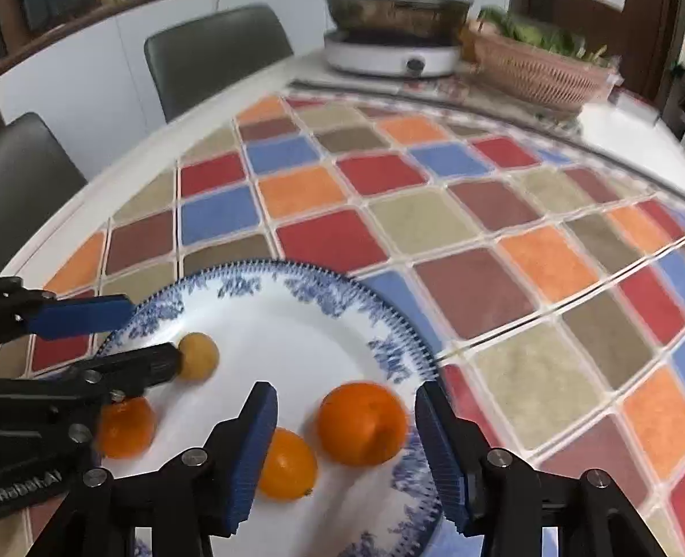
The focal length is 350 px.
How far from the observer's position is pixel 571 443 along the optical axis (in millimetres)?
150

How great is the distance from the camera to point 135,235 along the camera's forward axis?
280 mm

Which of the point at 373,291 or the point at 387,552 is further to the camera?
the point at 373,291

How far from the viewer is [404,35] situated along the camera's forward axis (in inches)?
17.93

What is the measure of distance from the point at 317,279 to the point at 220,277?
65 millimetres

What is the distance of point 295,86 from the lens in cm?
50.2

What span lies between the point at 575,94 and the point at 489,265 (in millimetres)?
371

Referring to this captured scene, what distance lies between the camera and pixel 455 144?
1.166ft

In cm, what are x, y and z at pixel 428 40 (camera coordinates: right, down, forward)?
(13.6, -38.5, 46.5)

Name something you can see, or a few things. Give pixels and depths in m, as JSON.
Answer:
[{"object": "smaller orange", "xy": [287, 465], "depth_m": 0.131}, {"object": "plate", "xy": [283, 295], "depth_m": 0.215}, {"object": "tan fruit", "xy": [197, 356], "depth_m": 0.171}, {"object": "large orange", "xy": [362, 423], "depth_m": 0.138}]

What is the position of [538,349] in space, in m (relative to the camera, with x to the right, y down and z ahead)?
(0.120, 0.043, 0.191)

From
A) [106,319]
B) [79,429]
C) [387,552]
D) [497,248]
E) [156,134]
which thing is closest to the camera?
[79,429]

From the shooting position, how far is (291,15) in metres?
1.192

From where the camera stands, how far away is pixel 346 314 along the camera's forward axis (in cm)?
20.2

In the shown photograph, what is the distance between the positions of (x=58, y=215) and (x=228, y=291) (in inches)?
11.95

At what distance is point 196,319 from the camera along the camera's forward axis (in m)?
0.209

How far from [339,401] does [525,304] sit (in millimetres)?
146

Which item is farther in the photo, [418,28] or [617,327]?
[418,28]
